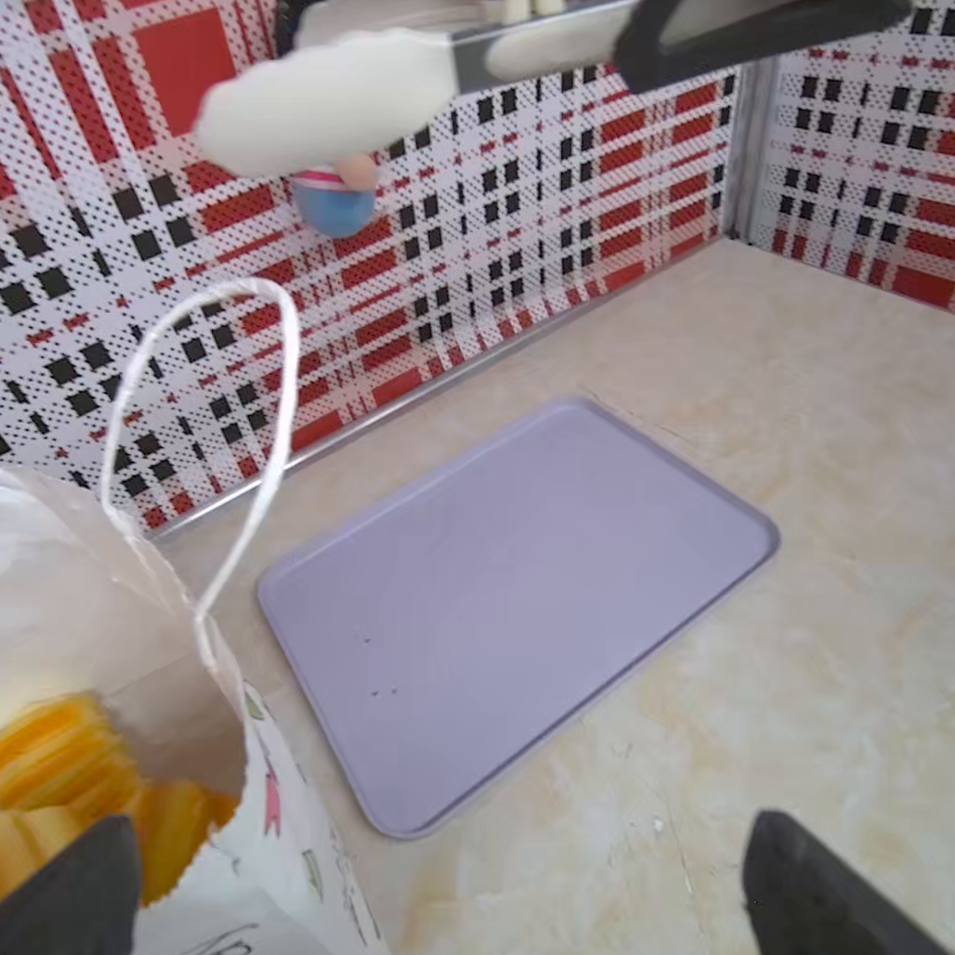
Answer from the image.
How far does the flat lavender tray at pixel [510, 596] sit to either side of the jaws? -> Roughly 6.0 centimetres to the right.
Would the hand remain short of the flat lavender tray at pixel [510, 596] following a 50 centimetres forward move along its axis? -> no
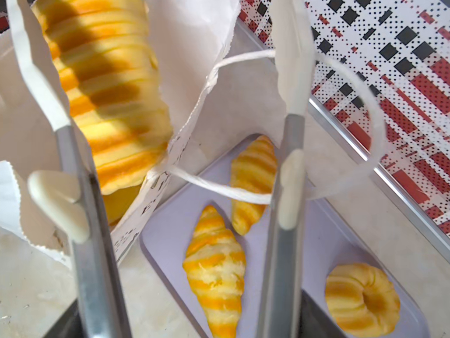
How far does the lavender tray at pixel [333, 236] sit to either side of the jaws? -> Roughly 22.6 centimetres to the right.
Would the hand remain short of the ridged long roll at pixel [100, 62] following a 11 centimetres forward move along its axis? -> no
